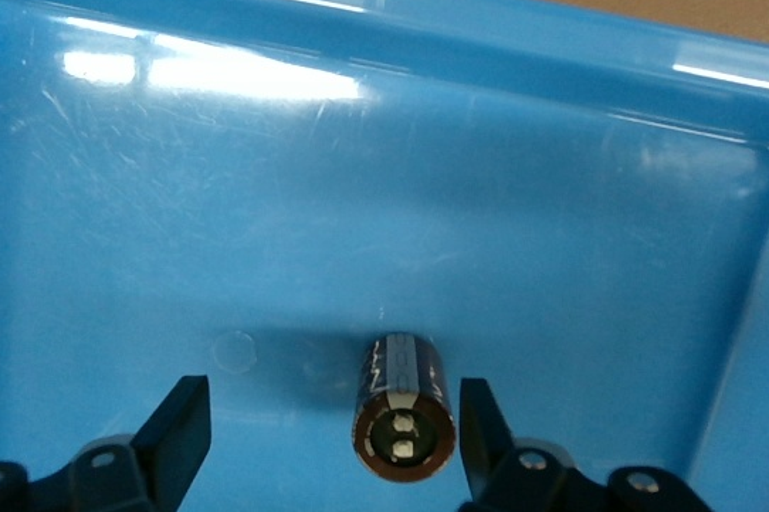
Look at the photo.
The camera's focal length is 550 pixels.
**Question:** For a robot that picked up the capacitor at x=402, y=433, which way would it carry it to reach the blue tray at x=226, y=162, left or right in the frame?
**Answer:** left

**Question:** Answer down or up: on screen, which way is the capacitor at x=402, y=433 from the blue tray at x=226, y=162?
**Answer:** down

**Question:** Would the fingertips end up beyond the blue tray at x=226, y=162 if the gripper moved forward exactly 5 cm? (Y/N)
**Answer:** Y

